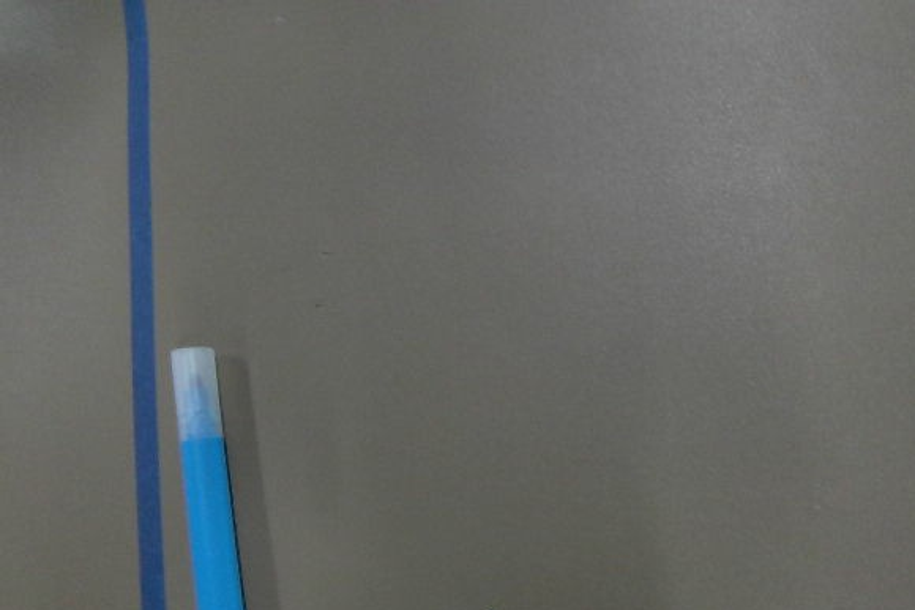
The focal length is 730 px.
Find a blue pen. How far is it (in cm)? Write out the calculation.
Position in the image: (194, 369)
Edge pixels: (189, 533), (235, 528)
Size in the image = √((235 − 189)² + (533 − 528)²) = 46 px
Actual size ≈ 1.6 cm
Depth = focal length × actual size ÷ size in the image = 730 × 1.6 ÷ 46 = 25.4 cm
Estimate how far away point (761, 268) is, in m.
0.259
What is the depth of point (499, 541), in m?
0.259
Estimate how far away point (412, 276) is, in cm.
28.0
